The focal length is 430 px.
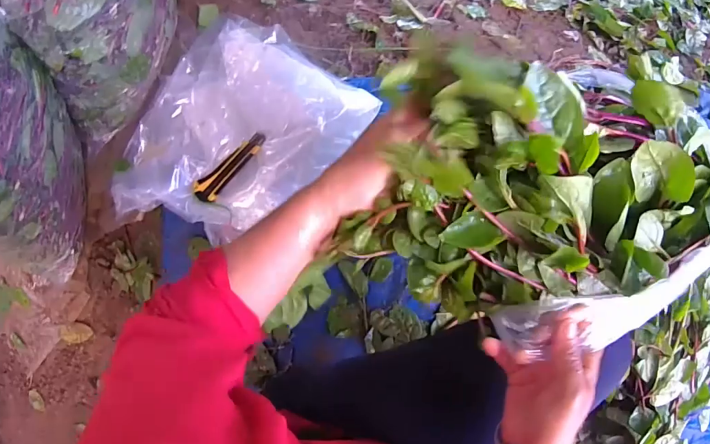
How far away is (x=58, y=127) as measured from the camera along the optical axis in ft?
1.83

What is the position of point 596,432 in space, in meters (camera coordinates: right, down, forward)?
(0.511, 0.474, 0.729)

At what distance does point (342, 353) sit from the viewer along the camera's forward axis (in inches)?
28.05

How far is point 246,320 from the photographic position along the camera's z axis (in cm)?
31.7

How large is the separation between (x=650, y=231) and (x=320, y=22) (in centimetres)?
71.1

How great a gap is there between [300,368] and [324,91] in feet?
1.54

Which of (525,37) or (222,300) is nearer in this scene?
(222,300)

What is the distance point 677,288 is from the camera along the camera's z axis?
0.28 meters

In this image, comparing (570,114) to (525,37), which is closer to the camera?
(570,114)

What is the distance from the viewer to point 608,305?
11.05 inches

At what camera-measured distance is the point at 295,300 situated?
0.38 metres

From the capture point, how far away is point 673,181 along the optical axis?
0.30 metres

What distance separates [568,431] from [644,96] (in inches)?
11.42

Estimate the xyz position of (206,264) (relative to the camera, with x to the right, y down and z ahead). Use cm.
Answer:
(-11.7, 3.4, 31.9)

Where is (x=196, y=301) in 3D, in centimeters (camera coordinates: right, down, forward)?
(-12.2, 6.2, 30.7)

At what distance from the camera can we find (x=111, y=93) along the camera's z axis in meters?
0.61

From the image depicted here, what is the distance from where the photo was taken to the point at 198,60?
65.1cm

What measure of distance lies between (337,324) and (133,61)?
55.3 centimetres

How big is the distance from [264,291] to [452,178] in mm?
174

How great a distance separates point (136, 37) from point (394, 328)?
63.8cm
